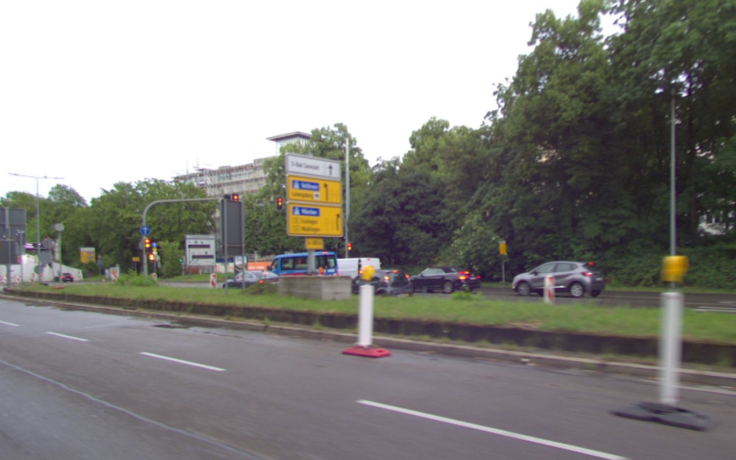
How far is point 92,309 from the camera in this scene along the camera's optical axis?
23.9m

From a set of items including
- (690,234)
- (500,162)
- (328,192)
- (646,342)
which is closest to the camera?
(646,342)

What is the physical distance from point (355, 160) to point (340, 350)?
5858cm

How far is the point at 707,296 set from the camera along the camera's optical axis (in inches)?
906

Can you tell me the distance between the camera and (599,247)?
3028cm

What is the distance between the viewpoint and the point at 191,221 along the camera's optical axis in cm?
8101

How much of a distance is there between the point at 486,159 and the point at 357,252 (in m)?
13.6

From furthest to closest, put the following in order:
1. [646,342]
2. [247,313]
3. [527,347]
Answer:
[247,313], [527,347], [646,342]

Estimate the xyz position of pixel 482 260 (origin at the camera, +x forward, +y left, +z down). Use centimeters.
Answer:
(3372, -734, 190)

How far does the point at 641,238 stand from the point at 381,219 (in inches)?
730

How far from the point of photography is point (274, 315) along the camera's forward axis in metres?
14.7

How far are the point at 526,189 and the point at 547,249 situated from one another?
6555mm

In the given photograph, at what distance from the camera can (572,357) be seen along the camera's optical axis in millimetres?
8252

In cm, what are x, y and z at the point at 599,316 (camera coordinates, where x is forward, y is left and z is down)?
(1081, -484, 174)

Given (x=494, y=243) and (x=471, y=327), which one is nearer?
(x=471, y=327)

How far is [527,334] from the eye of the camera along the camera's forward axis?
919cm

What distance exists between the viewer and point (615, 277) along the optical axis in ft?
94.3

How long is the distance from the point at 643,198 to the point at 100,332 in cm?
3213

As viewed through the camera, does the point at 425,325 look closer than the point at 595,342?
No

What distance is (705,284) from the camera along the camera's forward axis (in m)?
24.7

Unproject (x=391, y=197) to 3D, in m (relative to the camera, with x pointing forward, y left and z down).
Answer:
(41.45, -1.91, -2.38)

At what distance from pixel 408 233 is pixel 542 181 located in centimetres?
1069

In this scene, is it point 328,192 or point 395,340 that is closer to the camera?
point 395,340
